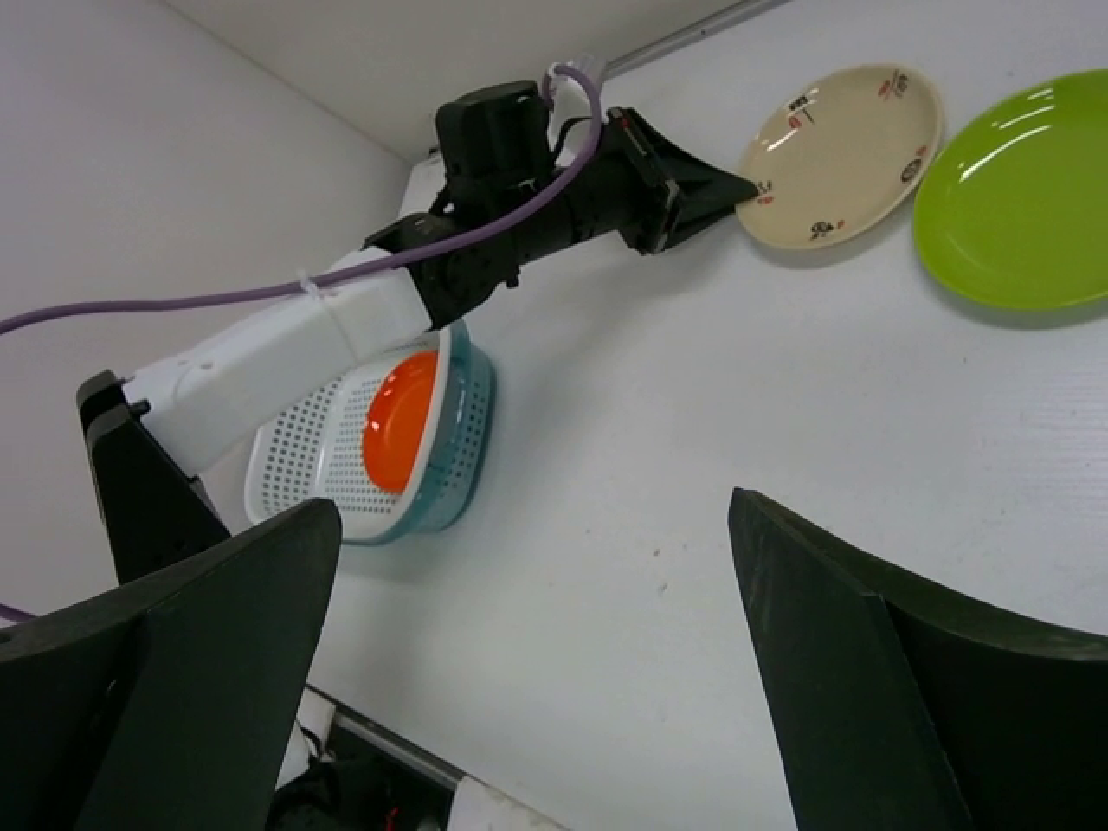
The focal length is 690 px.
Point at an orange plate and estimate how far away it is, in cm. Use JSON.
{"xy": [390, 437], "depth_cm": 72.1}
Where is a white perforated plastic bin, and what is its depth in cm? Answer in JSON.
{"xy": [305, 454], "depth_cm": 85.9}
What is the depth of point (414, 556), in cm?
69.4
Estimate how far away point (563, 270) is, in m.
0.674
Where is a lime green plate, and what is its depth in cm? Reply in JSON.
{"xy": [1013, 198], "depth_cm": 40.5}
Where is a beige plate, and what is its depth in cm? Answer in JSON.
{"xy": [843, 151], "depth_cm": 49.4}
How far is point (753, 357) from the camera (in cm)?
49.9
